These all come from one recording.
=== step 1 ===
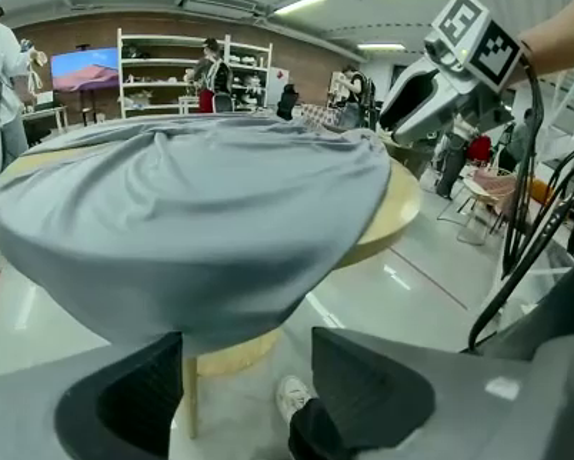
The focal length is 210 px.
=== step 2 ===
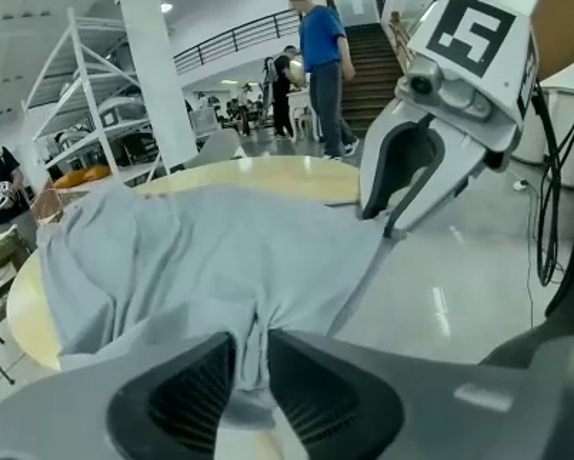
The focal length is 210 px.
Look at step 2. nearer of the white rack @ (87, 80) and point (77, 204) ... Point (77, 204).
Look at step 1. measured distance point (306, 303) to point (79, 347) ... 106.8 cm.
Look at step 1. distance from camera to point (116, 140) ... 20.6 cm.
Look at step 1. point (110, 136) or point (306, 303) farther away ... Point (306, 303).
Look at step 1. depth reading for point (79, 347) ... 57.5 cm.
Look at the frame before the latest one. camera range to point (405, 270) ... 136.5 cm.
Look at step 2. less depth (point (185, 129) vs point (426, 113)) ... Point (426, 113).
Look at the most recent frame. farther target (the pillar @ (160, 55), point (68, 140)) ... Point (68, 140).
